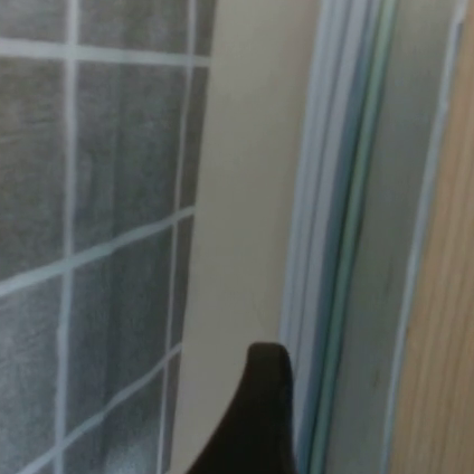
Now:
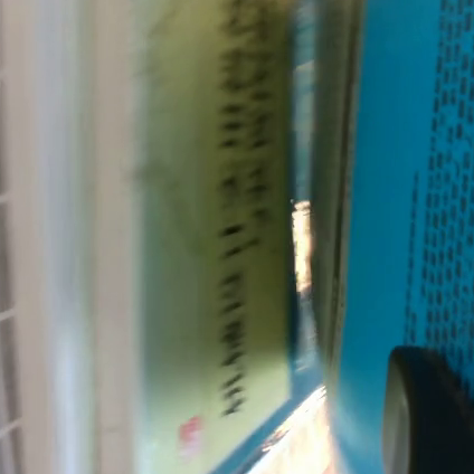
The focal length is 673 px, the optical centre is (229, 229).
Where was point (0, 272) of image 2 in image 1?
[184, 300]
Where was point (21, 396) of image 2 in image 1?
[177, 447]
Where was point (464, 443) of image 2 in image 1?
on the gripper
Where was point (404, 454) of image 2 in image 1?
on the gripper
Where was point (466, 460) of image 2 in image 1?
on the gripper
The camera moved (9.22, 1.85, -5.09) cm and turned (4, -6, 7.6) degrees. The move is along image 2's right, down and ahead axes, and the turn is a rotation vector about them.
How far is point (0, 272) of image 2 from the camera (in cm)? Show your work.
Match in image 1: (184, 300)
Lens distortion: small
Corrected for the turn = (184, 300) rotated by (-4, 6, -7.6) degrees = (267, 348)
Shift in x = 267 − 0 = 267 px
Pixels from centre = 267 − 229 = 38 px
Depth = (focal length × move right − pixels from centre × move ahead) ÷ shift = (673 × 9.22 − 38 × (-5.09)) ÷ 267 = (6205.06 − (-193.42)) ÷ 267 = 6398.48 ÷ 267 = 24.0 cm
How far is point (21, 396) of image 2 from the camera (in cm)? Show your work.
Match in image 1: (177, 447)
Lens distortion: small
Corrected for the turn = (177, 447) rotated by (-4, 6, -7.6) degrees = (280, 500)
Shift in x = 280 − 21 = 259 px
Pixels from centre = 280 − 229 = 51 px
Depth = (focal length × move right − pixels from centre × move ahead) ÷ shift = (673 × 9.22 − 51 × (-5.09)) ÷ 259 = (6205.06 − (-259.59)) ÷ 259 = 6464.65 ÷ 259 = 25.0 cm
